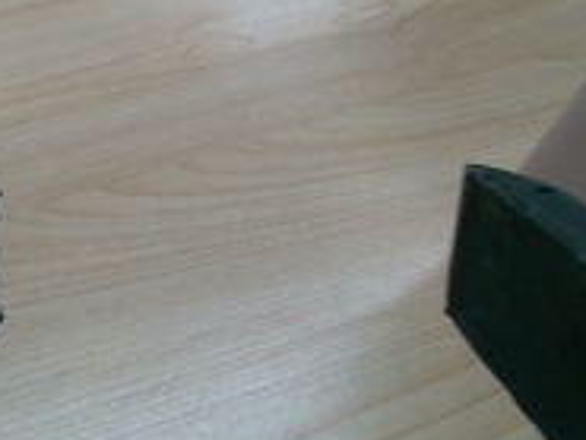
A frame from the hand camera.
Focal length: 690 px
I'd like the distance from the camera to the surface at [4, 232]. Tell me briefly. I'd say 22.3 cm.
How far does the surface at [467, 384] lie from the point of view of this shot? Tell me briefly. Estimated at 23.4 cm.
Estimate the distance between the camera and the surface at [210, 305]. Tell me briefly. 22.7 cm, roughly.
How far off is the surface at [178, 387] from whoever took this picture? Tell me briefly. 21.1 cm from the camera.
